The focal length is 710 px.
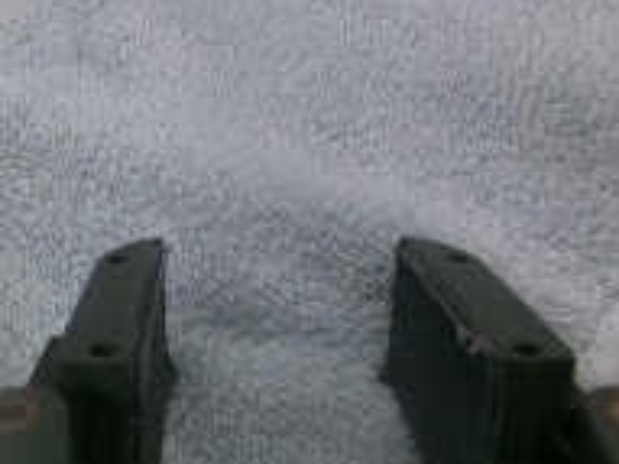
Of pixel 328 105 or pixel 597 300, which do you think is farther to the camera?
pixel 328 105

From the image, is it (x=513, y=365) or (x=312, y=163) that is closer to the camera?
(x=513, y=365)

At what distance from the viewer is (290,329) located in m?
0.106

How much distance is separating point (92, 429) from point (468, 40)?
0.374 feet

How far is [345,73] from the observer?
15.1cm

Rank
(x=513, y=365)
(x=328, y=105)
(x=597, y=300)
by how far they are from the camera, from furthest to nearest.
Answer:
(x=328, y=105) → (x=597, y=300) → (x=513, y=365)

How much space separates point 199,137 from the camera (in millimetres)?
141

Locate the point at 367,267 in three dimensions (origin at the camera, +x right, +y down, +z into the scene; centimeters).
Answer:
(0.9, 0.6, 11.2)

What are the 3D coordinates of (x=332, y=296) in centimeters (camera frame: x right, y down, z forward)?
(0.3, 1.0, 10.9)

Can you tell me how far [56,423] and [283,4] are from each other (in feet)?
0.414

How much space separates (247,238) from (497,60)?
65mm

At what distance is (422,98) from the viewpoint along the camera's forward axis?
0.143 meters

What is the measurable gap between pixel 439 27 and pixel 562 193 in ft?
0.173

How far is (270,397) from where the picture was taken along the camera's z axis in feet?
0.318

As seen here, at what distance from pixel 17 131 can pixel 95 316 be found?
0.089m

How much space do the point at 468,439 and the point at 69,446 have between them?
42mm

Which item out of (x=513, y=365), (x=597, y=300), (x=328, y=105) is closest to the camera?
(x=513, y=365)

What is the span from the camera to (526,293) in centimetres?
10.6

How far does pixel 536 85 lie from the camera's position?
13.9cm

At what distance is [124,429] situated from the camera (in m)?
0.071

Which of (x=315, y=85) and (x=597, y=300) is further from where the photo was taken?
(x=315, y=85)

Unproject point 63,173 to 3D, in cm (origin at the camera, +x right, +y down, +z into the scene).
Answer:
(-5.1, -1.2, 14.0)

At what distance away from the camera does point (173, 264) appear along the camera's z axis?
0.119 meters
